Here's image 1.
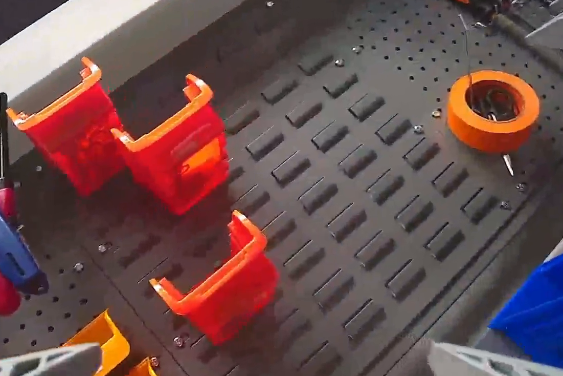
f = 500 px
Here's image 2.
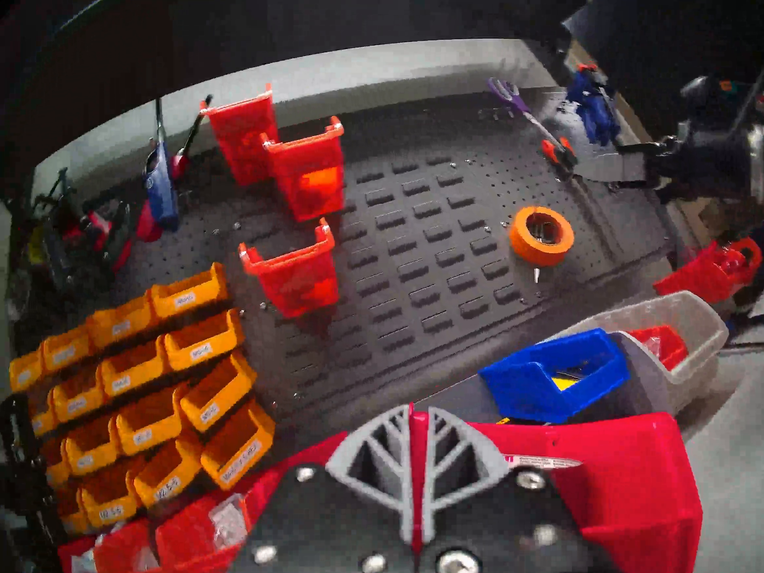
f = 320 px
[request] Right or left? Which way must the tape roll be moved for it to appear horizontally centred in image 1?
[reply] Left
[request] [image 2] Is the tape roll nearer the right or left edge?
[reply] Right
